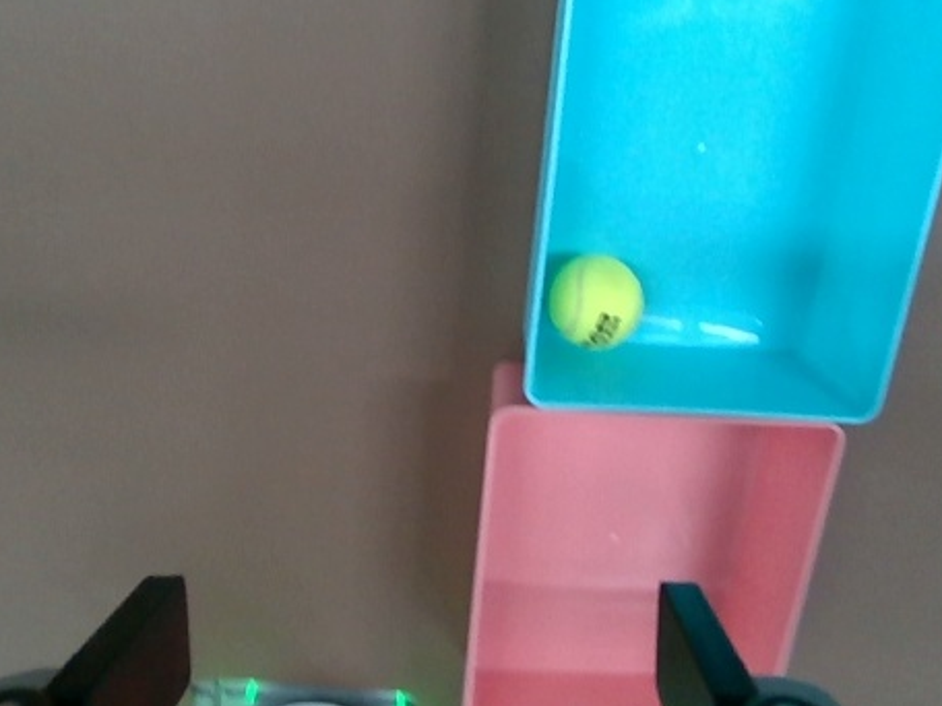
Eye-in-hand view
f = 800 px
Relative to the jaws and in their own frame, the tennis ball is 91mm right, 18mm up and 382mm forward.
